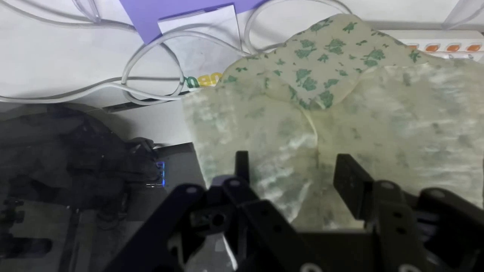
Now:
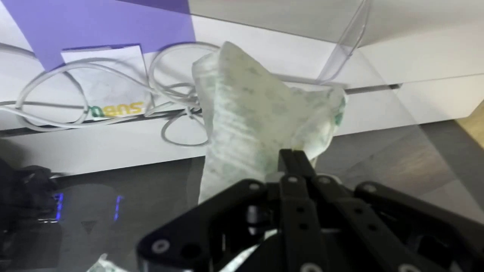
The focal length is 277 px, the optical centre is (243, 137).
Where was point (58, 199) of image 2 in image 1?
[160, 166]
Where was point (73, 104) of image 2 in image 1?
[170, 76]
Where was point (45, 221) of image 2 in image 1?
[152, 186]
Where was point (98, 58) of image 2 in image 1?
[192, 24]
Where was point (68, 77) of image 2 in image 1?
[165, 48]
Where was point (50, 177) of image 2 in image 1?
[153, 148]
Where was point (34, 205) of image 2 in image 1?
[141, 172]
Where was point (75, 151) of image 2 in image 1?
[172, 122]
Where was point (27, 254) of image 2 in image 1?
[141, 215]
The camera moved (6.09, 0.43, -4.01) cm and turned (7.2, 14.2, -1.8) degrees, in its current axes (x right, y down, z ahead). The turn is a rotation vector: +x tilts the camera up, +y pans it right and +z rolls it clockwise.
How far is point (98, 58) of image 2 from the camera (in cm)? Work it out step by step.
In image 1: (192, 24)
Lens distortion: small
Corrected for the turn = (192, 24) rotated by (-7.2, -14.2, 1.8) degrees = (123, 53)
Shift in x = 123 - 98 = 25 px
Pixels from centre = 123 - 243 = -120 px
Depth = (focal length * move right - pixels from centre * move ahead) / shift = (277 * 6.09 - (-120) * (-4.01)) / 25 = (1686.93 - 481.2) / 25 = 1205.73 / 25 = 48.2 cm
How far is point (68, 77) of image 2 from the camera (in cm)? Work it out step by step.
In image 1: (165, 48)
Lens distortion: small
Corrected for the turn = (165, 48) rotated by (-7.2, -14.2, 1.8) degrees = (90, 74)
Shift in x = 90 - 68 = 22 px
Pixels from centre = 90 - 243 = -153 px
Depth = (focal length * move right - pixels from centre * move ahead) / shift = (277 * 6.09 - (-153) * (-4.01)) / 22 = (1686.93 - 613.53) / 22 = 1073.4 / 22 = 48.8 cm
